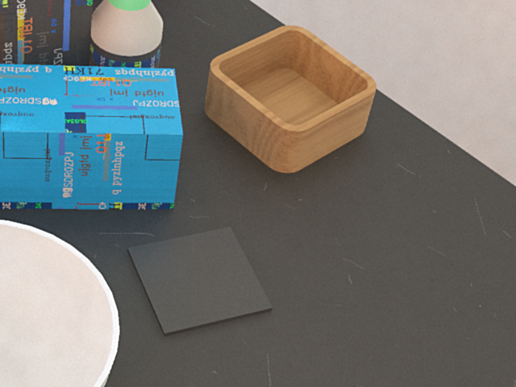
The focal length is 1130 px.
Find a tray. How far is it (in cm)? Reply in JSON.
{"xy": [292, 93], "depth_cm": 88.0}
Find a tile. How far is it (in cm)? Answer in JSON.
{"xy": [198, 280], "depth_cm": 73.0}
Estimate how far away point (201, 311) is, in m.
0.71
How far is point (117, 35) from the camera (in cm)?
77.7
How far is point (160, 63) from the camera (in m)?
0.89
